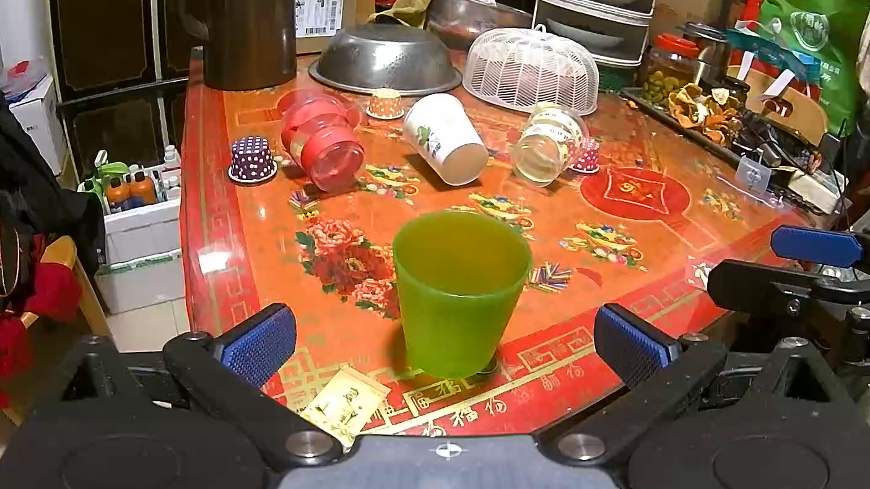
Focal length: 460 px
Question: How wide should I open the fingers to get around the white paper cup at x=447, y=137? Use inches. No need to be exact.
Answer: 2 inches

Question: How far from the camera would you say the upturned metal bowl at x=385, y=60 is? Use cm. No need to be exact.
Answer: 65 centimetres

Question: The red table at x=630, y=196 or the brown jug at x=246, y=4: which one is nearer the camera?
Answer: the red table

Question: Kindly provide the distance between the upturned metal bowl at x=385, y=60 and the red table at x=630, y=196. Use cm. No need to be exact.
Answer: 39 centimetres

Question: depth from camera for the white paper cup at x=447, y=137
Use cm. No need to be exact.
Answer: 43 centimetres

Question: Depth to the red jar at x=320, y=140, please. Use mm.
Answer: 387 millimetres

